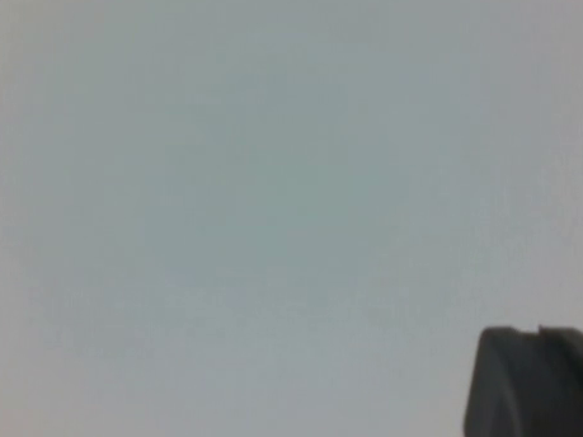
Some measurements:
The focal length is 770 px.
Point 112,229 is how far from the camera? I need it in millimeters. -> About 483 mm.
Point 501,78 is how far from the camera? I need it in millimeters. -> About 430 mm.
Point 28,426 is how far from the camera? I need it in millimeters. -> About 543 mm.
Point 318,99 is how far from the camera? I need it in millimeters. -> About 439 mm.
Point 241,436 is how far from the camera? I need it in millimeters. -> About 533 mm.
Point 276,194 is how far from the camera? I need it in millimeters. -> About 465 mm.
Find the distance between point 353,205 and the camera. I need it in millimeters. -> About 462 mm.
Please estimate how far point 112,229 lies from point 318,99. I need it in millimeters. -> About 155 mm.
